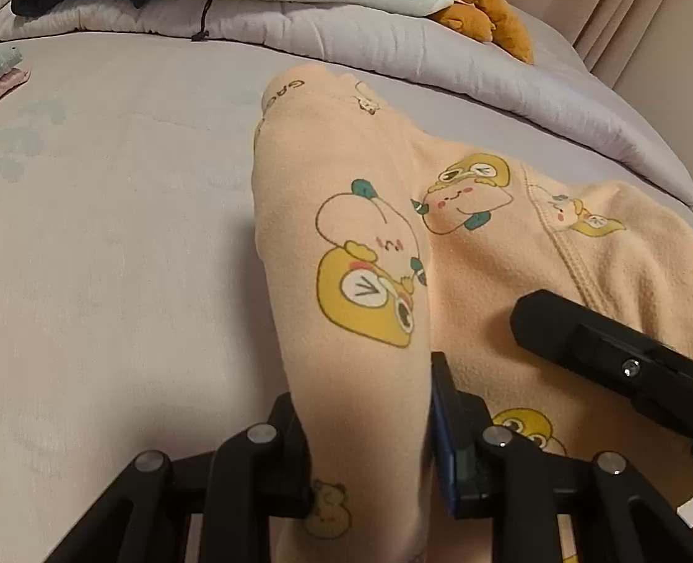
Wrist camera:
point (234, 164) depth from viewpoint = 279 mm
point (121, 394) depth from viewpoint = 157 mm
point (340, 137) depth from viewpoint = 122 mm
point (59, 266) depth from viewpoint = 185 mm
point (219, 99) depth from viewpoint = 331 mm
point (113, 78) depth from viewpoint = 313 mm
